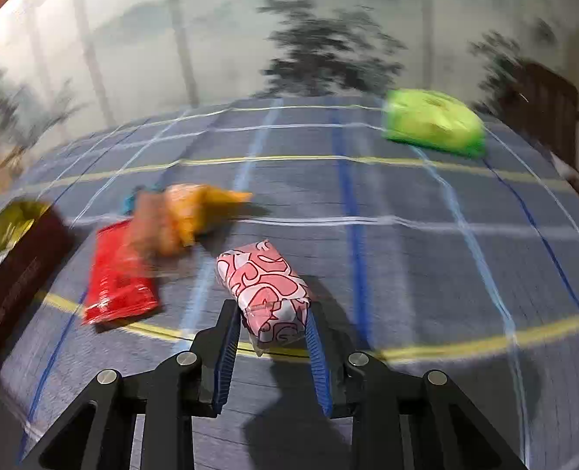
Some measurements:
What's the distance to the spot at pixel (43, 190) from the camera position?

13.5 in.

What's the distance to the spot at pixel (182, 223) from the camera position?

7.2 in.

What's the distance to the spot at pixel (95, 274) from the camera position?

6.6 in.

What's the distance to the spot at pixel (228, 365) from the camera position?

3.2 in.

What's the distance to the spot at pixel (497, 211) from the camera position?

8.3 in.

What's the distance to the spot at pixel (66, 132) from the camera position?

43.8 in.

Tell me the distance between the spot at pixel (228, 365) and the spot at pixel (95, 274).

6.3 in.

What's the depth to the spot at pixel (405, 181)?

9.9 in.

